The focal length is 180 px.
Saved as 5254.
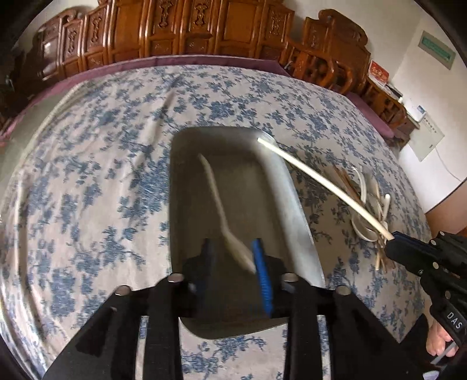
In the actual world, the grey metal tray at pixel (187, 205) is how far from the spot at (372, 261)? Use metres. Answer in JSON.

{"result_m": 0.286}

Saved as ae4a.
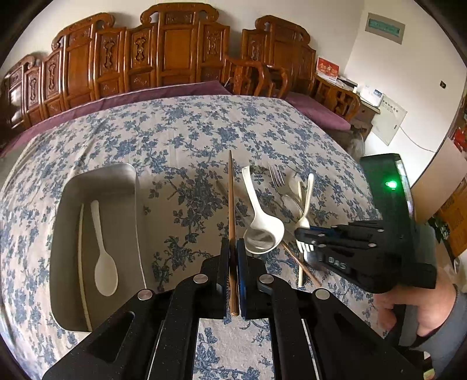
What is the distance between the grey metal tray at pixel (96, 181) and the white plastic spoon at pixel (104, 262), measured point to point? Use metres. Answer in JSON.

{"result_m": 0.121}

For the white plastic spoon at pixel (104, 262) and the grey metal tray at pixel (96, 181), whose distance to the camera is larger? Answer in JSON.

{"result": "grey metal tray"}

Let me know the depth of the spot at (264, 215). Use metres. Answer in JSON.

{"result_m": 0.237}

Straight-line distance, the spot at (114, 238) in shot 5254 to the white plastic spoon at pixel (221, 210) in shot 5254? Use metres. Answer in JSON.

{"result_m": 0.131}

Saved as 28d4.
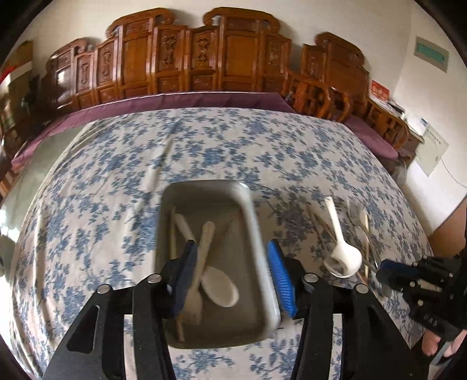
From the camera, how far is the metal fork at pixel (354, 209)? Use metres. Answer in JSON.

{"result_m": 0.320}

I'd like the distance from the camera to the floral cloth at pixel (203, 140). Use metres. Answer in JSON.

{"result_m": 0.417}

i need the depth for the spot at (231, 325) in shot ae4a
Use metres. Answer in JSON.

{"result_m": 0.161}

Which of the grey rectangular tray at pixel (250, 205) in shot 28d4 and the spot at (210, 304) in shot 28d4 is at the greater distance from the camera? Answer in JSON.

{"result": "grey rectangular tray at pixel (250, 205) in shot 28d4"}

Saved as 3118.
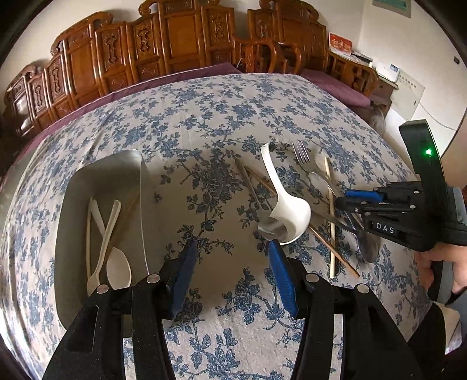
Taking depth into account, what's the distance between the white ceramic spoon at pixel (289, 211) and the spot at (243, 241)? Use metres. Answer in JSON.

{"result_m": 0.060}

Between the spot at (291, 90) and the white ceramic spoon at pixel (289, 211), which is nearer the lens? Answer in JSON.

{"result": "white ceramic spoon at pixel (289, 211)"}

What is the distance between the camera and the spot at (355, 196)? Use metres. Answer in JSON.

{"result_m": 0.200}

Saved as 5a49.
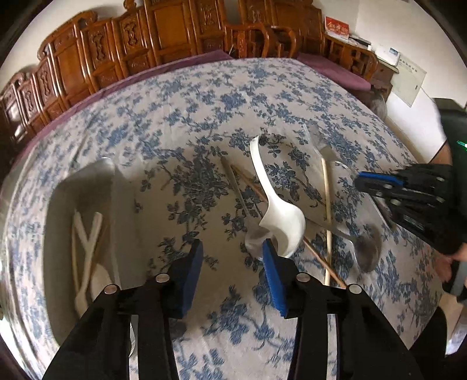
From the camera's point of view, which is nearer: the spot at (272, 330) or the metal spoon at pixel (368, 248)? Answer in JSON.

{"result": "spot at (272, 330)"}

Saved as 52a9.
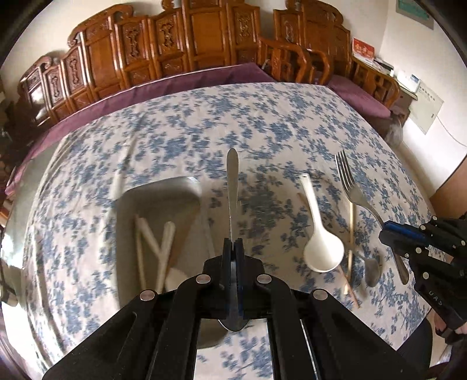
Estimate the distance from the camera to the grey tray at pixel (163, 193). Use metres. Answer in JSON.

{"result_m": 0.248}

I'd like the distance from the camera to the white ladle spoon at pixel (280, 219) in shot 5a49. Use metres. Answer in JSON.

{"result_m": 0.172}

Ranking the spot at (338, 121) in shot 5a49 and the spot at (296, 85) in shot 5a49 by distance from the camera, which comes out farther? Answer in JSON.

{"result": "spot at (296, 85) in shot 5a49"}

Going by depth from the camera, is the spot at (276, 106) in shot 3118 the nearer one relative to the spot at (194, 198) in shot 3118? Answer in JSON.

{"result": false}

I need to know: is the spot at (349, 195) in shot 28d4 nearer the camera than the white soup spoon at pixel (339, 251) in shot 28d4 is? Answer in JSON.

{"result": false}

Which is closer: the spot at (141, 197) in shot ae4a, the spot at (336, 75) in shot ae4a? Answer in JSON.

{"result": "spot at (141, 197) in shot ae4a"}

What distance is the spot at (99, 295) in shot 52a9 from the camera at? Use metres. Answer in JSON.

{"result_m": 0.189}

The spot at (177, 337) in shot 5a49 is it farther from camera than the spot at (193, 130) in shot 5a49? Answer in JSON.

{"result": false}

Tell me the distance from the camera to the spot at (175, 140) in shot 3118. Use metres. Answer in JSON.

{"result_m": 0.289}

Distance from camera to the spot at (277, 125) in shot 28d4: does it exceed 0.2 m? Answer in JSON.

{"result": true}

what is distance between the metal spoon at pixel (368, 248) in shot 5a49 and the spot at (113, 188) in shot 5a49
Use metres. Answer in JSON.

{"result_m": 0.284}

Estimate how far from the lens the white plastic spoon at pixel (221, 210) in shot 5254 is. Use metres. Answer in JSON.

{"result_m": 0.205}

